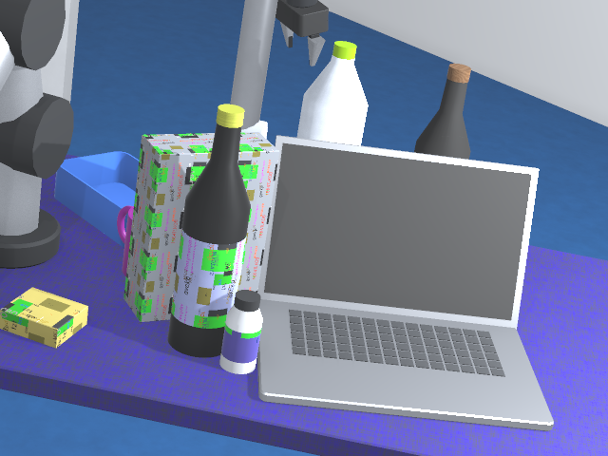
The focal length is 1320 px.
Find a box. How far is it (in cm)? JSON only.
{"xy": [43, 317], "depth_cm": 154.4}
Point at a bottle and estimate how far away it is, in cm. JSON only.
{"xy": [242, 333], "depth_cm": 152.5}
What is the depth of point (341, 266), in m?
1.71
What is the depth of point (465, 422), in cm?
152.4
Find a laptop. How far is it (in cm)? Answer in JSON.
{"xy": [397, 285], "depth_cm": 171.8}
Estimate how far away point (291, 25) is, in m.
2.29
